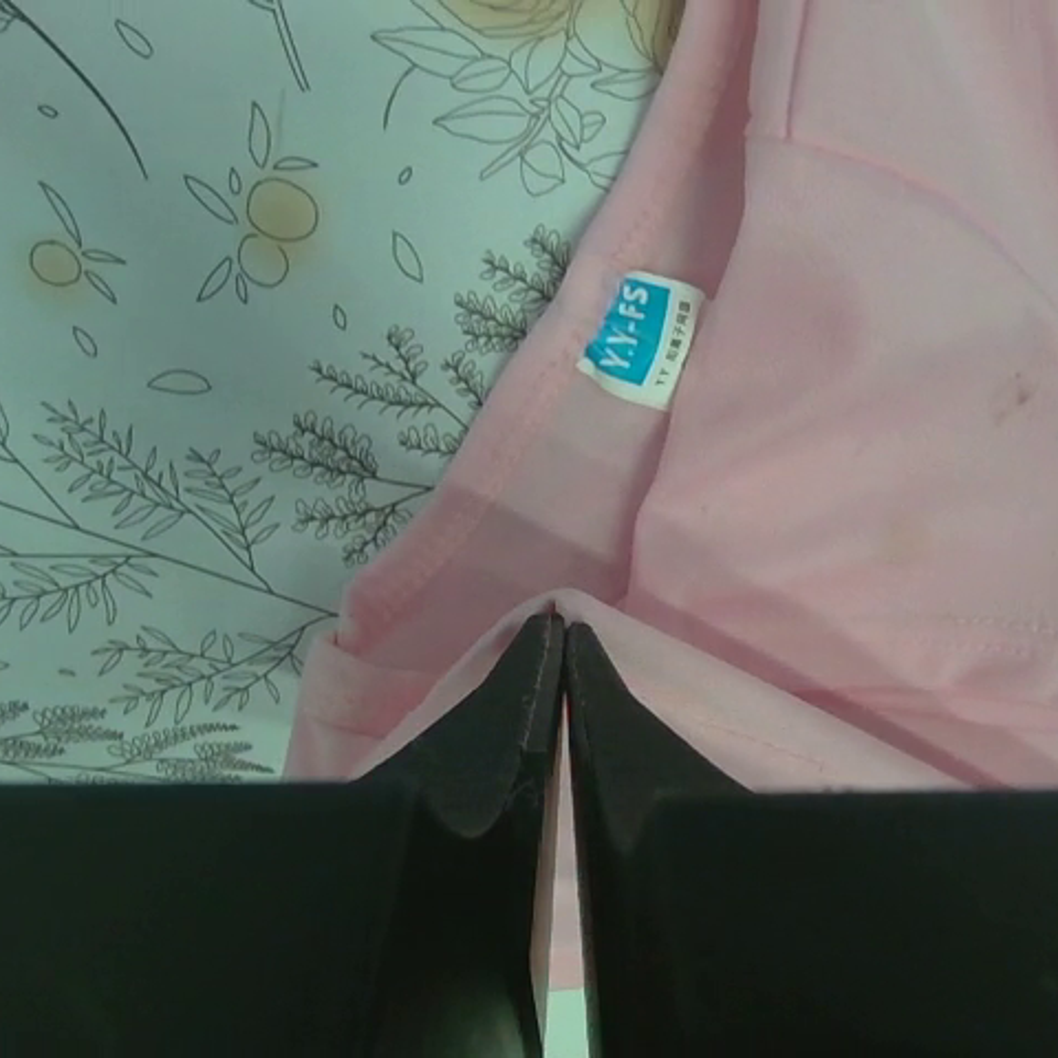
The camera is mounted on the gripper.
1. Estimate how far from the lens the blue label is.
[A] 17.7 centimetres
[B] 91.2 centimetres
[C] 52.8 centimetres
[D] 30.6 centimetres
[A]
2. How wide is the blue label from the gripper's point of view?
1.3 centimetres
3. depth from camera for the pink cloth
[A] 12.3 centimetres
[B] 20.3 centimetres
[B]
4. how long is the blue label
[A] 2.1 centimetres
[B] 3.9 centimetres
[A]
5. How far apart, point to point, are the pink cloth at (948,494) and the blue label at (624,347)?
[A] 12.3 centimetres
[B] 6.2 centimetres
[C] 17.4 centimetres
[D] 8.7 centimetres
[D]
